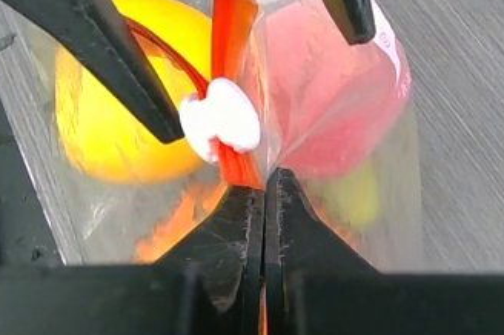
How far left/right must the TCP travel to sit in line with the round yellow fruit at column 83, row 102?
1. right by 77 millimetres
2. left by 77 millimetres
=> 2.
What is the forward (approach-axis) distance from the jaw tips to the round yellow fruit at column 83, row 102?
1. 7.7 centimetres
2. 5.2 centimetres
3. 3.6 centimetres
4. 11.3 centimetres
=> 1.
